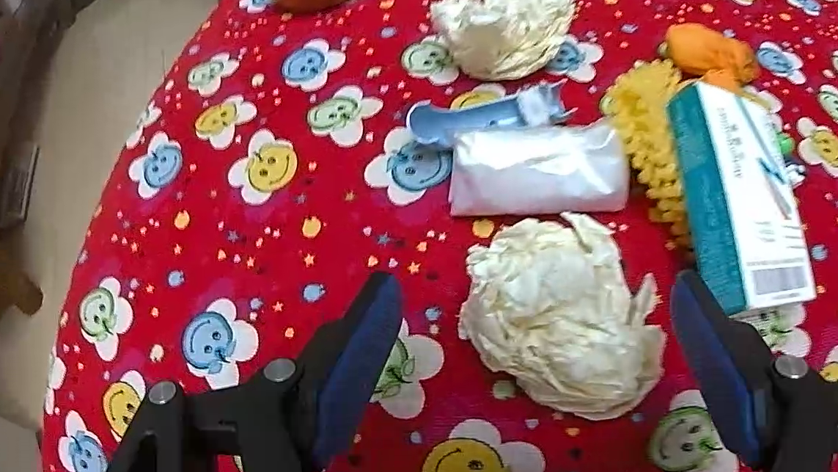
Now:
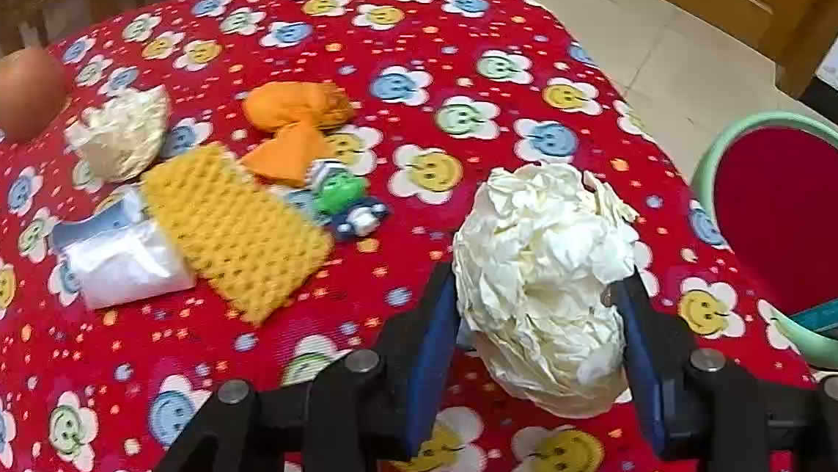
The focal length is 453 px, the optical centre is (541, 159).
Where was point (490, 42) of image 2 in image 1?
[834, 42]
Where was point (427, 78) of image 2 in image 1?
[799, 61]
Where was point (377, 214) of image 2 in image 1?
[801, 174]
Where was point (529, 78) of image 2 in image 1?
out of view
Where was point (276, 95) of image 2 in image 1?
[703, 37]
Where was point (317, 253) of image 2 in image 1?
hidden
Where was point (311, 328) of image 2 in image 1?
hidden
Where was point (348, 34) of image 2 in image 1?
[715, 0]
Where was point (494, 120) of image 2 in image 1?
out of view
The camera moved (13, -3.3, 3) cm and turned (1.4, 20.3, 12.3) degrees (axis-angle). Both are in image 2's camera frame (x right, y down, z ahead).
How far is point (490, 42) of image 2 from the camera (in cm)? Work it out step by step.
In image 1: (834, 42)
Lens distortion: too large to triangulate
Depth by eye ≈ 32.5 cm
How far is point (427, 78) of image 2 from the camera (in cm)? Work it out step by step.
In image 1: (799, 61)
Lens distortion: too large to triangulate
Depth by eye ≈ 28.3 cm
